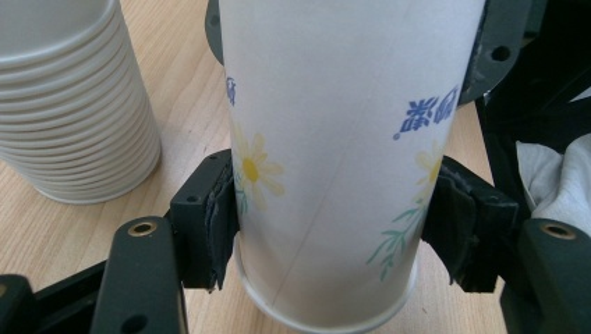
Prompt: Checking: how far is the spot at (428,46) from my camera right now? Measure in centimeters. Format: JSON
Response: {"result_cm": 4.9}

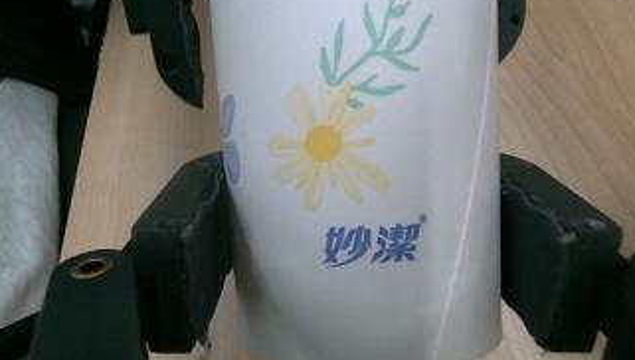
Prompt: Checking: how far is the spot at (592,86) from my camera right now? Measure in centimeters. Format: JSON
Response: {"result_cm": 20.2}

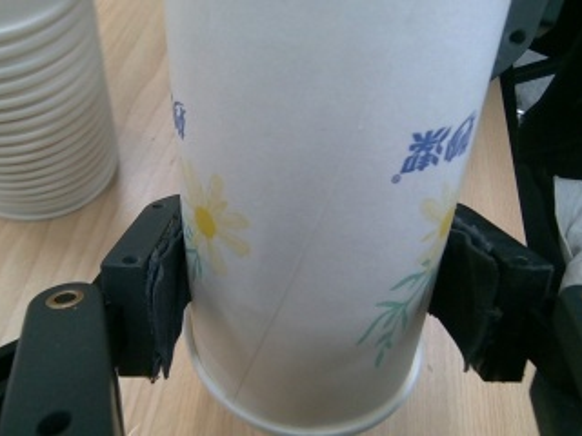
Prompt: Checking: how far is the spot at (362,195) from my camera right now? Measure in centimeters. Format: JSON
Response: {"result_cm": 5.9}

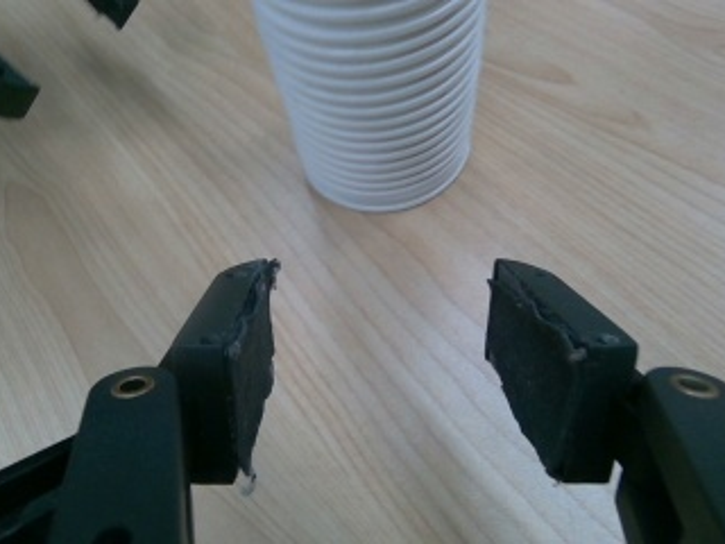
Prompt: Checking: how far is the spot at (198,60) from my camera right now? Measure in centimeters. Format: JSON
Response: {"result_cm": 25.6}

